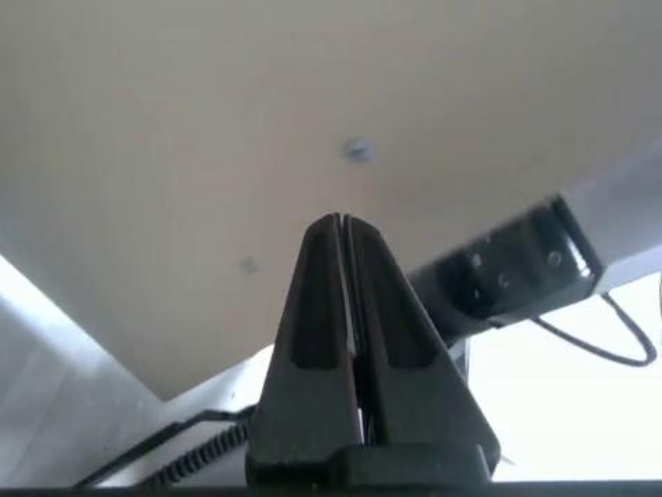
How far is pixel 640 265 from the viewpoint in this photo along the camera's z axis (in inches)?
11.88

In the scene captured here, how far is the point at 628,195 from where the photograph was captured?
30.6 centimetres

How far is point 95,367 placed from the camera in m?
0.682

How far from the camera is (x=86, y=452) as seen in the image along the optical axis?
2.097 feet

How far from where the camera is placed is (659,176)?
305mm

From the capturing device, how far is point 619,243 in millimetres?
296
